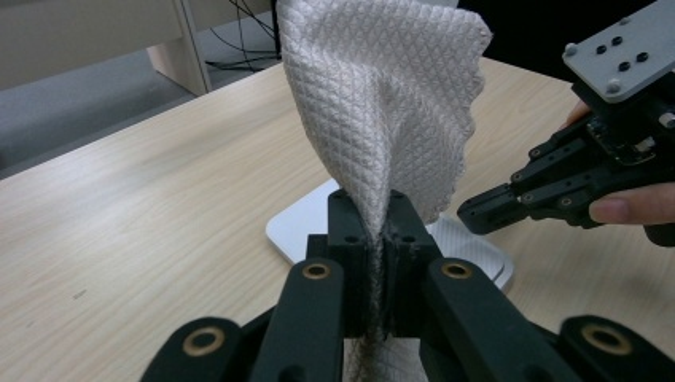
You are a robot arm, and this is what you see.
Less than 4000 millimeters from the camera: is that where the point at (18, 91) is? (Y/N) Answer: Y.
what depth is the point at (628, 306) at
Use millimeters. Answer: 251 millimeters.
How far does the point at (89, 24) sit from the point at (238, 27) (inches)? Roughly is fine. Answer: 45 inches.
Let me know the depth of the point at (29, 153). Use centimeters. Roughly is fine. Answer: 145 centimeters.
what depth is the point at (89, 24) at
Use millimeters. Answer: 1251 millimeters.
